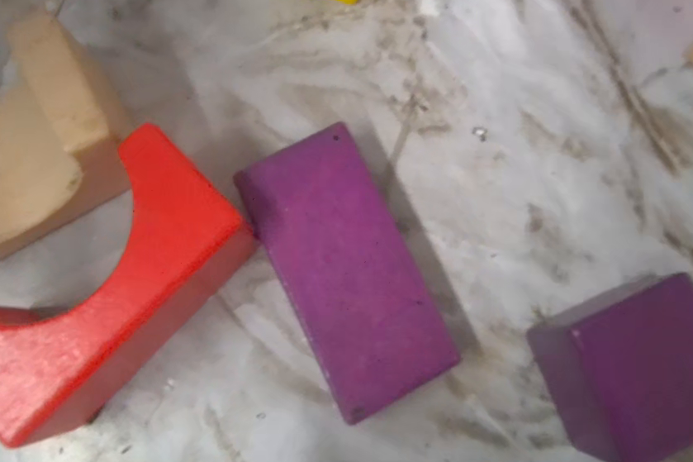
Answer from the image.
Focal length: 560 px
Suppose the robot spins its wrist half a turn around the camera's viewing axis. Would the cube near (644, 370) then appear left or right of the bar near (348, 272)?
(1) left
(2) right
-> 1
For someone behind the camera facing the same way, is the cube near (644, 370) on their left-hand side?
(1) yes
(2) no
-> 2
